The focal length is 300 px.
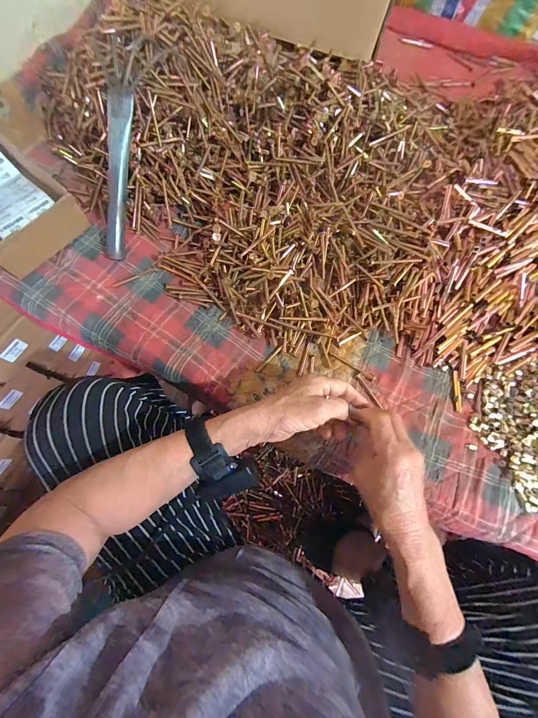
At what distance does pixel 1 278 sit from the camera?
1.407ft

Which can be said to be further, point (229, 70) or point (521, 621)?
point (229, 70)

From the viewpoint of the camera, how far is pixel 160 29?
0.43 m

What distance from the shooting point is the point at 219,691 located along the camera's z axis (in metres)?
0.21

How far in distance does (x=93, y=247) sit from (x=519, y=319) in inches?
25.62

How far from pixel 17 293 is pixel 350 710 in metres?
0.61

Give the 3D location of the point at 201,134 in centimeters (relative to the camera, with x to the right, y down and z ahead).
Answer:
(-11.0, -36.7, 48.7)

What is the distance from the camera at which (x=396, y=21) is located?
0.66 meters

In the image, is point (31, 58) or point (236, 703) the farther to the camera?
point (31, 58)

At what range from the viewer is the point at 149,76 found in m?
0.43

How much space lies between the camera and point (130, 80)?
415 millimetres

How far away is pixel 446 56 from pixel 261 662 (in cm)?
106.9

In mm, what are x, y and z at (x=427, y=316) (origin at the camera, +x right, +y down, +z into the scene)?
(235, -63, 442)

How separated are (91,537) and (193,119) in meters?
0.58

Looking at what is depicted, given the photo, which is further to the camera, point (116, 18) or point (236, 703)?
point (116, 18)

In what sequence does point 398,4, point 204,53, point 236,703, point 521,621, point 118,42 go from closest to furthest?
1. point 236,703
2. point 521,621
3. point 118,42
4. point 204,53
5. point 398,4

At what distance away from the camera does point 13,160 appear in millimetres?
474

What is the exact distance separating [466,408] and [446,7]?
84.1 centimetres

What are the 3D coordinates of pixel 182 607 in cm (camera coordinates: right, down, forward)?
(-7.7, 21.9, 26.4)

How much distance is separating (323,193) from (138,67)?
1.038 ft

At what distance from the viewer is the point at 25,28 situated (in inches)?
18.74

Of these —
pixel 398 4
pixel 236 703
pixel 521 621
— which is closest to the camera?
pixel 236 703

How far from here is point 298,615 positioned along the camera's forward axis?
0.30 metres
